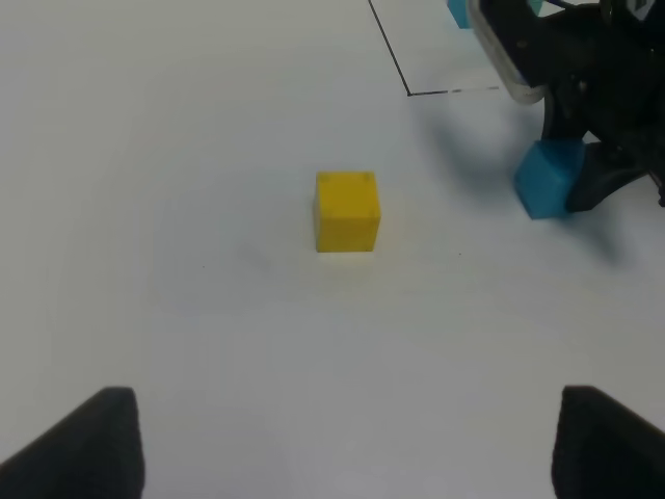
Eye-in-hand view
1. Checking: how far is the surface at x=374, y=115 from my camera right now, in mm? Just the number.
530
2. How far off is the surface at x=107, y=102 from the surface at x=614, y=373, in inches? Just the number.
16.9
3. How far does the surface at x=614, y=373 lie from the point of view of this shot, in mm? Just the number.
401
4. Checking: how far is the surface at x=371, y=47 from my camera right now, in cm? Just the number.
58.4
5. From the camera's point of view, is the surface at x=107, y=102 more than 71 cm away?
No.
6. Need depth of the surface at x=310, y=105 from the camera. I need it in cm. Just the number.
53.1
